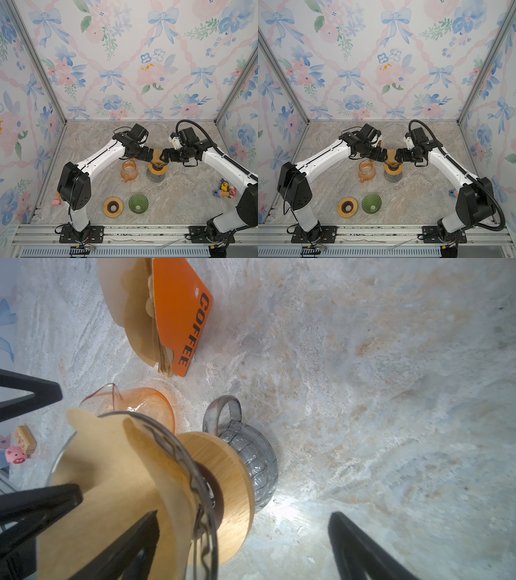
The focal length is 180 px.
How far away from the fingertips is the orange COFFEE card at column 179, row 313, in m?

0.200

